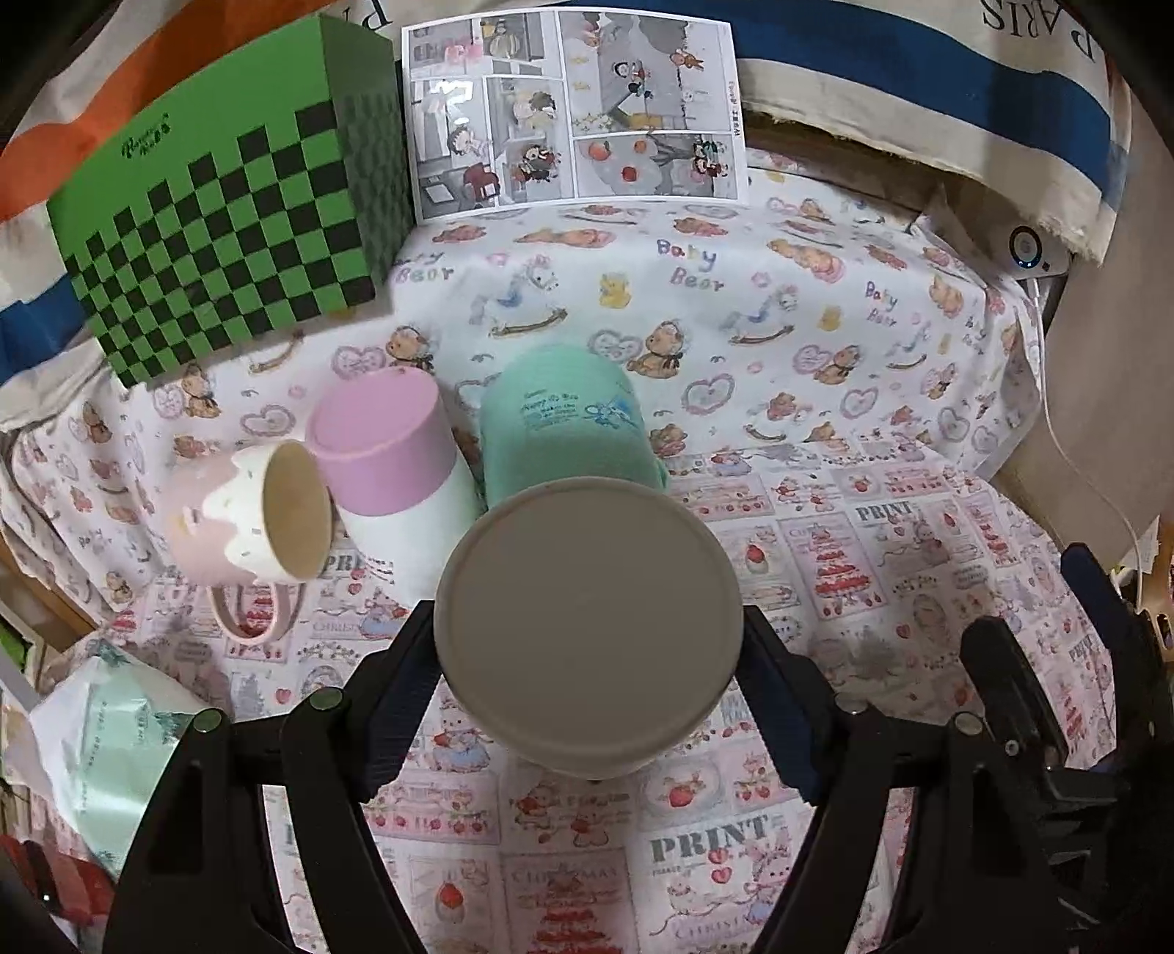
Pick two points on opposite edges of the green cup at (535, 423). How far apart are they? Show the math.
Real size ≈ 8.2 cm
Endpoints: (478, 430), (640, 413)
Size in the image = √((640 - 478)² + (430 - 413)²) = 163 px
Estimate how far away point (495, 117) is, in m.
0.20
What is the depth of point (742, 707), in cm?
18.9
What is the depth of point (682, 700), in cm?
8.4
